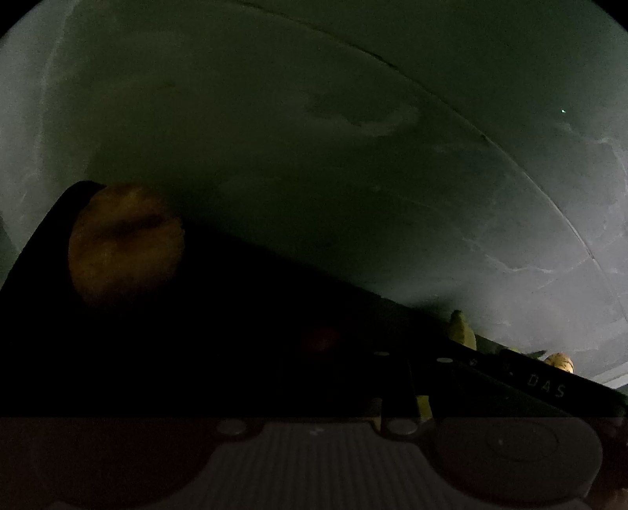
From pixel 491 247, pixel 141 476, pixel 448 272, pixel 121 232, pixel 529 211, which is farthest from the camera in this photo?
pixel 448 272

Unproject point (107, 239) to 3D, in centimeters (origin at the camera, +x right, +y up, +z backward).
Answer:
(-9.2, 1.3, -10.3)

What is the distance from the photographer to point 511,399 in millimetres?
64

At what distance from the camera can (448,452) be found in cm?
4.9

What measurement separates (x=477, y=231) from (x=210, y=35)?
182mm

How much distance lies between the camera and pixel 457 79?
0.095 metres

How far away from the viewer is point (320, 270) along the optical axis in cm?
21.4

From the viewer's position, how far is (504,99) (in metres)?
0.095

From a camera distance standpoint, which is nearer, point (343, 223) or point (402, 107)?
point (402, 107)

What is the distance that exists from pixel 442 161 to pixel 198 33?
13.4 centimetres

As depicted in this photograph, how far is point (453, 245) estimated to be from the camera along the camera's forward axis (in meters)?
0.176

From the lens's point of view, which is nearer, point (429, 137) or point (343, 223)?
point (429, 137)

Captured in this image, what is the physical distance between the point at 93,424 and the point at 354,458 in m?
0.066

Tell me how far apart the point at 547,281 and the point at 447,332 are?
0.103 metres

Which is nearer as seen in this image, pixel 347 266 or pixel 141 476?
pixel 141 476

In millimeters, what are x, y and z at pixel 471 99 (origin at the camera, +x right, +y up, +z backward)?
(69, 76, -100)

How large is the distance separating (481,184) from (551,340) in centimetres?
27.1

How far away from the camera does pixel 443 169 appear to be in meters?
0.134

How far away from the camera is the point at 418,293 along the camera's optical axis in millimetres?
223

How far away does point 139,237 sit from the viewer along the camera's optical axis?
11.3 centimetres

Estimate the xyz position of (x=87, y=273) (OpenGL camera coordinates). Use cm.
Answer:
(-10.1, -0.2, -9.9)

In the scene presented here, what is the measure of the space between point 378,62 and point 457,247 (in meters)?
0.126

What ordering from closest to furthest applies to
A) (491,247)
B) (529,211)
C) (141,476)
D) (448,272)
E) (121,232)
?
1. (141,476)
2. (121,232)
3. (529,211)
4. (491,247)
5. (448,272)
